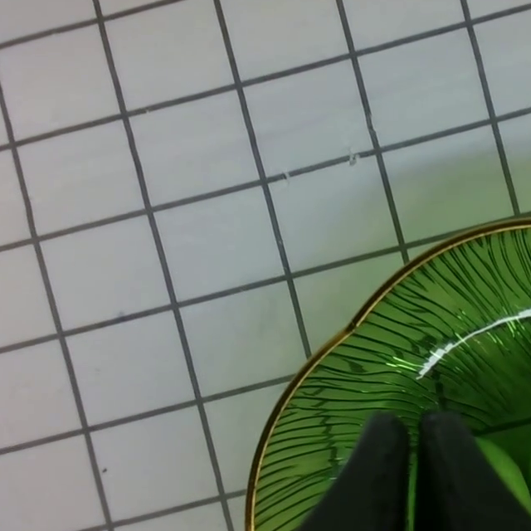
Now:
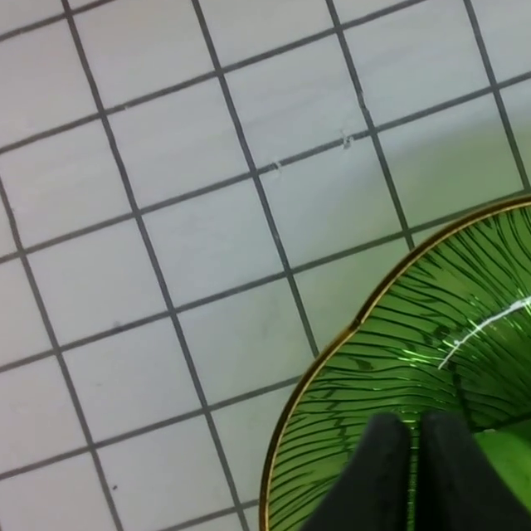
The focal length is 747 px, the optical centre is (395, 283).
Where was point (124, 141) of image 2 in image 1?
[143, 142]
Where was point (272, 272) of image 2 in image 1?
[273, 275]
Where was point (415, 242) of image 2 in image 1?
[410, 256]
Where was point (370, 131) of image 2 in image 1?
[375, 151]
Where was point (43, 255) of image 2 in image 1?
[56, 244]
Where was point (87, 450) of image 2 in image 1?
[81, 433]
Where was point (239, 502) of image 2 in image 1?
[223, 492]
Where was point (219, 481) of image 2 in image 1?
[206, 470]
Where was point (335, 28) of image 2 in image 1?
[350, 54]
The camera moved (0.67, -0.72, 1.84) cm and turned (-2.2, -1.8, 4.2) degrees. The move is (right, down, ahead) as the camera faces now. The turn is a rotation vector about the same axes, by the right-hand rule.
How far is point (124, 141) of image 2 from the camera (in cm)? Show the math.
In image 1: (143, 142)
Lens distortion: small
Without the rotation = (143, 142) rotated by (2.2, 1.8, -4.2) degrees = (156, 132)
Shift in x = 156 - 124 = 32 px
Pixels from centre = 156 - 395 = -239 px
Depth = (focal length * move right - pixels from centre * move ahead) / shift = (747 * 0.67 - (-239) * 1.84) / 32 = (500.49 - (-439.76)) / 32 = 940.25 / 32 = 29.4 cm
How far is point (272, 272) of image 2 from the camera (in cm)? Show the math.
In image 1: (273, 275)
Lens distortion: small
Without the rotation = (273, 275) rotated by (2.2, 1.8, -4.2) degrees = (296, 254)
Shift in x = 296 - 272 = 24 px
Pixels from centre = 296 - 395 = -99 px
Depth = (focal length * move right - pixels from centre * move ahead) / shift = (747 * 0.67 - (-99) * 1.84) / 24 = (500.49 - (-182.16)) / 24 = 682.65 / 24 = 28.4 cm
